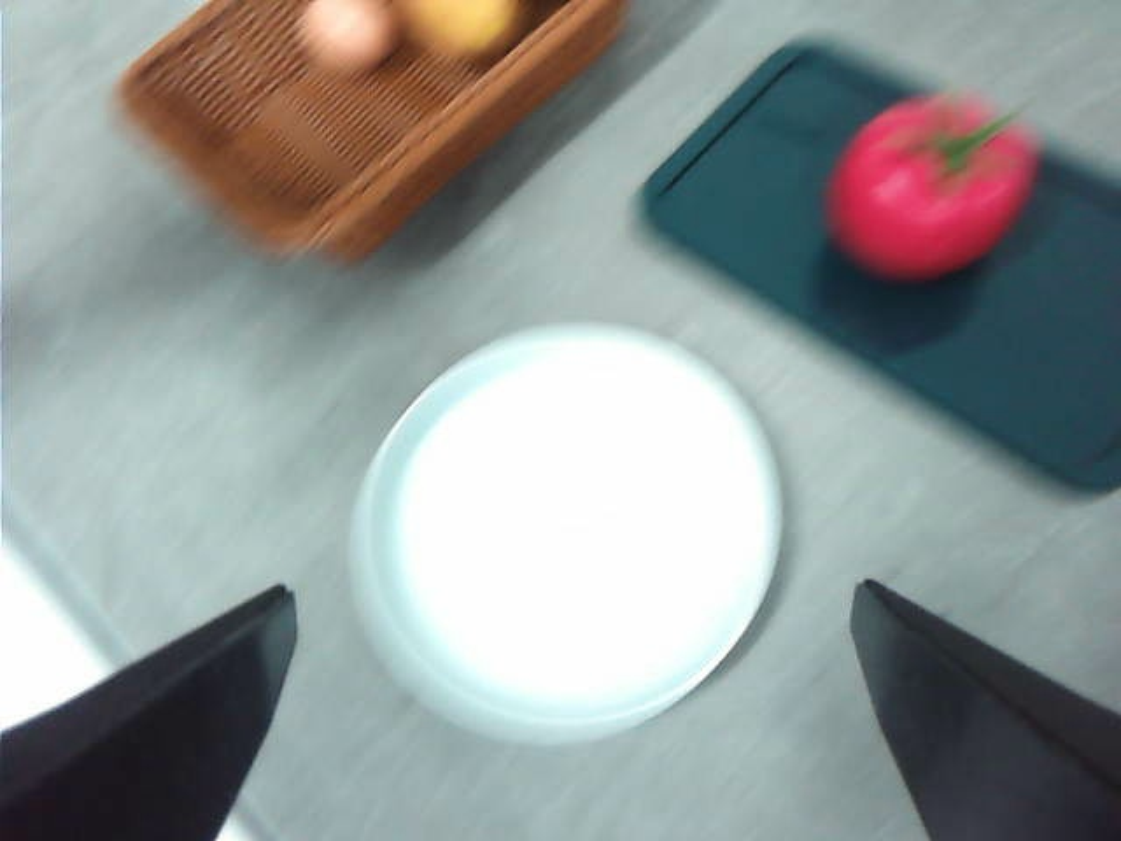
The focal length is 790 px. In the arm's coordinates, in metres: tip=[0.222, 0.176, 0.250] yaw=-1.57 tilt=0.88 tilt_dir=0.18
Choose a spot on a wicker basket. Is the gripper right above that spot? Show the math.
Wicker basket: pixel (317, 158)
Where the gripper would land: (685, 755)
Error right in the picture ≈ -0.198 m
Error up in the picture ≈ 0.328 m
Picture right, in the arm's axes = (cos(yaw), sin(yaw)) = (cos(-1.57), sin(-1.57)) = (0.001, -1.000)
Picture up, in the arm's axes = (-sin(yaw), cos(yaw)) = (1.000, 0.001)
Move = error right × picture right + error up × picture up = -0.198 × (0.001, -1.000) + 0.328 × (1.000, 0.001) = (0.328, 0.198) m
Goal = tip + move = (0.222, 0.176) + (0.328, 0.198) = (0.550, 0.374) m
Length of the move = √(0.328² + 0.198²) = 0.383 m
Lined up (within 0.02 m)? 0.383 ≥ 0.02, so no
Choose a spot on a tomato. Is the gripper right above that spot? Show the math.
Tomato: pixel (932, 183)
Where the gripper would land: (685, 755)
Error right in the picture ≈ 0.121 m
Error up in the picture ≈ 0.215 m
Picture right, in the arm's axes = (cos(yaw), sin(yaw)) = (cos(-1.57), sin(-1.57)) = (0.001, -1.000)
Picture up, in the arm's axes = (-sin(yaw), cos(yaw)) = (1.000, 0.001)
Move = error right × picture right + error up × picture up = 0.121 × (0.001, -1.000) + 0.215 × (1.000, 0.001) = (0.215, -0.121) m
Goal = tip + move = (0.222, 0.176) + (0.215, -0.121) = (0.437, 0.055) m
Length of the move = √(0.215² + (-0.121)²) = 0.247 m
Lined up (within 0.02 m)? 0.247 ≥ 0.02, so no
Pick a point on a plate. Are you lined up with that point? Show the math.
Plate: pixel (566, 535)
Where the gripper would land: (685, 755)
Error right in the picture ≈ -0.048 m
Error up in the picture ≈ 0.092 m
Picture right, in the arm's axes = (cos(yaw), sin(yaw)) = (cos(-1.57), sin(-1.57)) = (0.001, -1.000)
Picture up, in the arm's axes = (-sin(yaw), cos(yaw)) = (1.000, 0.001)
Move = error right × picture right + error up × picture up = -0.048 × (0.001, -1.000) + 0.092 × (1.000, 0.001) = (0.092, 0.048) m
Goal = tip + move = (0.222, 0.176) + (0.092, 0.048) = (0.314, 0.224) m
Length of the move = √(0.092² + 0.048²) = 0.104 m
Lined up (within 0.02 m)? 0.104 ≥ 0.02, so no
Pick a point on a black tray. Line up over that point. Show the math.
Black tray: pixel (1009, 342)
Where the gripper would land: (685, 755)
Error right in the picture ≈ 0.158 m
Error up in the picture ≈ 0.172 m
Picture right, in the arm's axes = (cos(yaw), sin(yaw)) = (cos(-1.57), sin(-1.57)) = (0.001, -1.000)
Picture up, in the arm's axes = (-sin(yaw), cos(yaw)) = (1.000, 0.001)
Move = error right × picture right + error up × picture up = 0.158 × (0.001, -1.000) + 0.172 × (1.000, 0.001) = (0.172, -0.158) m
Goal = tip + move = (0.222, 0.176) + (0.172, -0.158) = (0.394, 0.018) m
Length of the move = √(0.172² + (-0.158)²) = 0.234 m
Lined up to begin with (within 0.02 m)? 0.234 ≥ 0.02, so no
